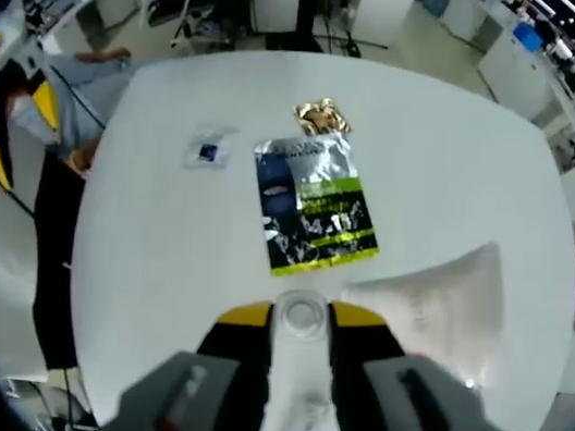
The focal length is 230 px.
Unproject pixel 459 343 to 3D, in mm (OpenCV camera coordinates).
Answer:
(68, 53, 62)

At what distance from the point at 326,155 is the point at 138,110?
1.029 ft

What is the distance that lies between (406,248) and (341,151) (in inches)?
5.67

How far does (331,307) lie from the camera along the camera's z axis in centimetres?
11.2

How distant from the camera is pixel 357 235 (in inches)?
9.60

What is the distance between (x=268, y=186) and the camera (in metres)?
0.26

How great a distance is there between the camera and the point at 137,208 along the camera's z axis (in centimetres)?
24.6

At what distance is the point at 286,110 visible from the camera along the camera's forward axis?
29.1 centimetres

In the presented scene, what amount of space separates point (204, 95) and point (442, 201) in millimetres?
381

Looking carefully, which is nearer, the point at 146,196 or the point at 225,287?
the point at 225,287

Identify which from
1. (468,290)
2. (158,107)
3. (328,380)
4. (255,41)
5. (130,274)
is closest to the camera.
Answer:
(468,290)

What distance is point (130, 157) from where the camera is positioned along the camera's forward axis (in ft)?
0.87

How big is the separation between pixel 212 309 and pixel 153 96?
344mm

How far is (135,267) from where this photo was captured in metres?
0.23

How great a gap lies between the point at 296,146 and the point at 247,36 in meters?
1.81

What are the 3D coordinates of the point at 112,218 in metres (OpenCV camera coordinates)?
(-0.235, 0.008, 0.241)

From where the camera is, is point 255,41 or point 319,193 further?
point 255,41

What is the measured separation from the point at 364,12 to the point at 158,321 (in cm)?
210.0

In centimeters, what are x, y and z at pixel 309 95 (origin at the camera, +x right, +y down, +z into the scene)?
(3.1, -17.6, 30.2)

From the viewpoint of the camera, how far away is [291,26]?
134.1 centimetres

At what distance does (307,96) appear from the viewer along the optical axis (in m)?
0.30

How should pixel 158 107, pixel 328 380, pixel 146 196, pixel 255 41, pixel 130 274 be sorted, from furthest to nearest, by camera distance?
1. pixel 255 41
2. pixel 158 107
3. pixel 146 196
4. pixel 130 274
5. pixel 328 380

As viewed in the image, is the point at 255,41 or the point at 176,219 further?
the point at 255,41
